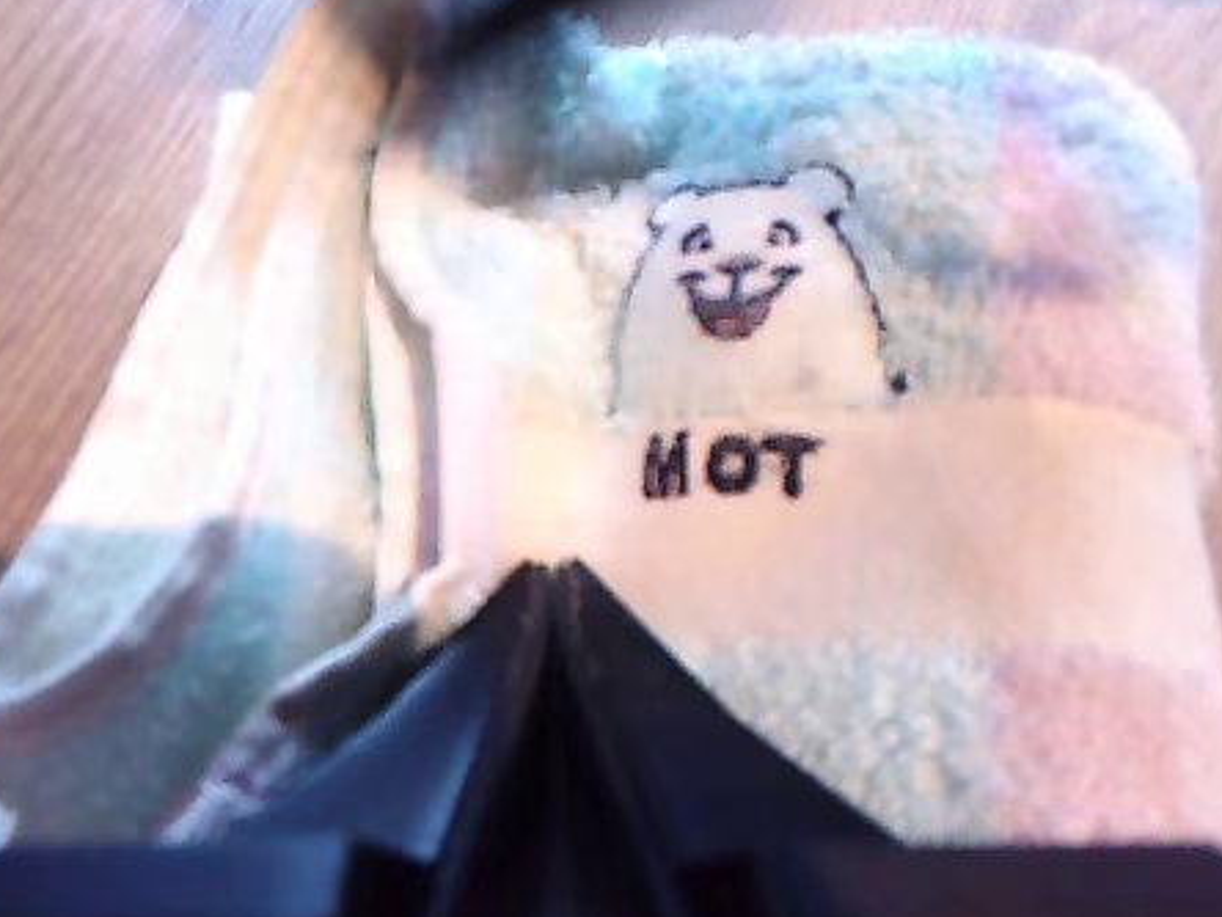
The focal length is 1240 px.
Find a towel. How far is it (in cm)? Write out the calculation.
Position in the image: (805, 337)
Endpoints: (113, 385), (1205, 392)
Size in the image = sqrt((1205 - 113)^2 + (392 - 385)^2) = 1092 px
True size: about 12.8 cm
Distance from the camera = focal length * true size / size in the image = 1240 * 12.8 / 1092 = 14.5 cm
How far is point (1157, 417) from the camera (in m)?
0.143
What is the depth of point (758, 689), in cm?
13.7
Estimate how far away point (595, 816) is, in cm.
10.0
